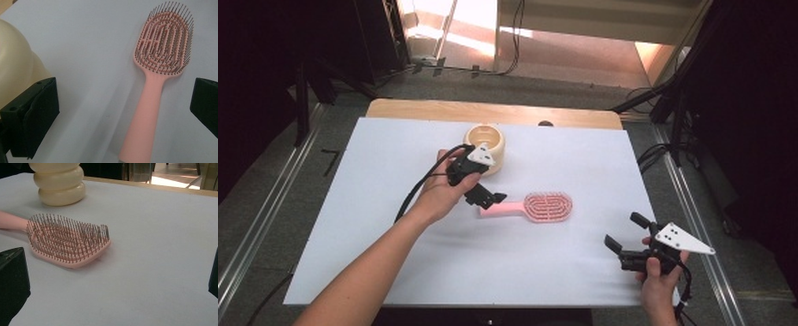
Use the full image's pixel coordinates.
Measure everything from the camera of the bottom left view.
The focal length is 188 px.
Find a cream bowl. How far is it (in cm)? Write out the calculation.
Location: (58, 180)
Edges: (34, 180), (82, 180)
Size in pixels = 82 - 34 = 48 px
True size ~ 9.6 cm
Distance from the camera = focal length * true size / size in pixels = 188 * 9.6 / 48 = 37.6 cm
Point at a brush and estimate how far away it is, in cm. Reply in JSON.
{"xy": [65, 238], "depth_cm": 25.1}
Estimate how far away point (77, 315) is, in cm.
17.0
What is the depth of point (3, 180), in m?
0.640
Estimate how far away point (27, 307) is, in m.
0.182
